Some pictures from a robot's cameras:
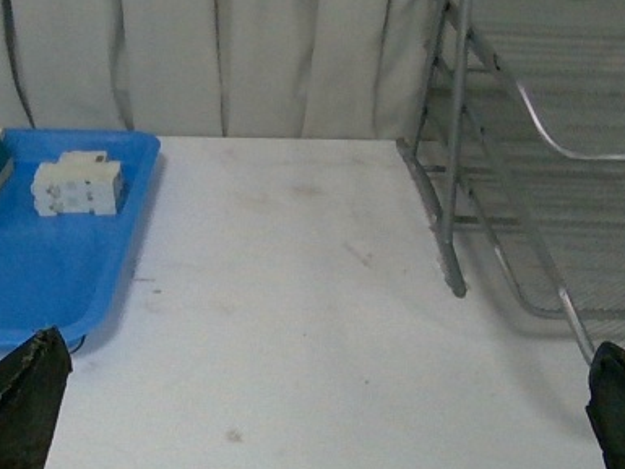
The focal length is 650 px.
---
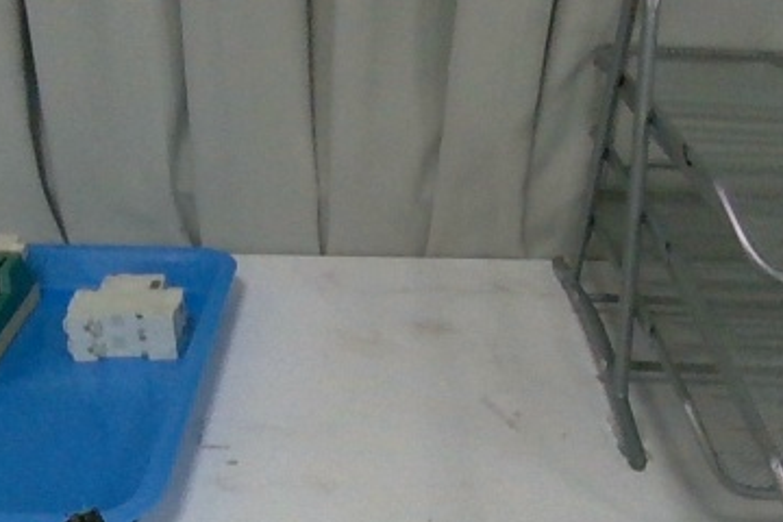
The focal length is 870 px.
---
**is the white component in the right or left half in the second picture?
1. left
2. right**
1.

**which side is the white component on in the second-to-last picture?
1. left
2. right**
1.

